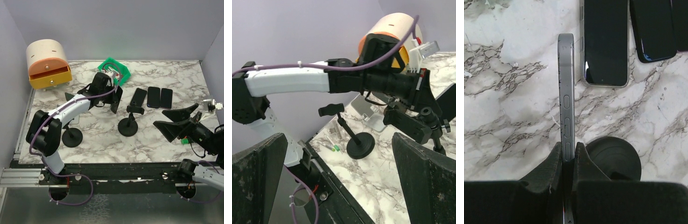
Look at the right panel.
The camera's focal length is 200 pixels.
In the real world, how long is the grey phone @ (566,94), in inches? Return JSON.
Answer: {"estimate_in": 2.7}
